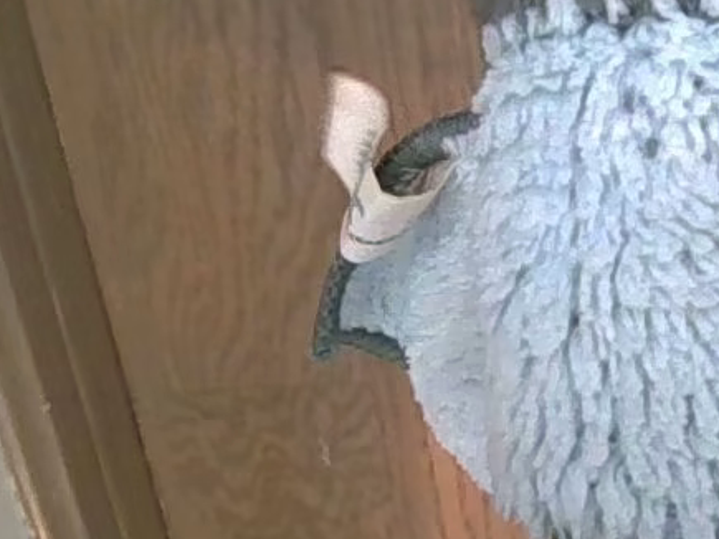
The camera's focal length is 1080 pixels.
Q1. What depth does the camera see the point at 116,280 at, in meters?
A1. 0.507 m

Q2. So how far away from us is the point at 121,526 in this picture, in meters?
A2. 0.534 m

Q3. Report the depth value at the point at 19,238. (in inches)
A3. 18.8 in

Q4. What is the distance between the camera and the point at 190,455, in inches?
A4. 21.2 in

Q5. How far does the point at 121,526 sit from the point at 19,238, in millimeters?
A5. 144 mm

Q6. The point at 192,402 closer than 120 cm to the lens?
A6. yes

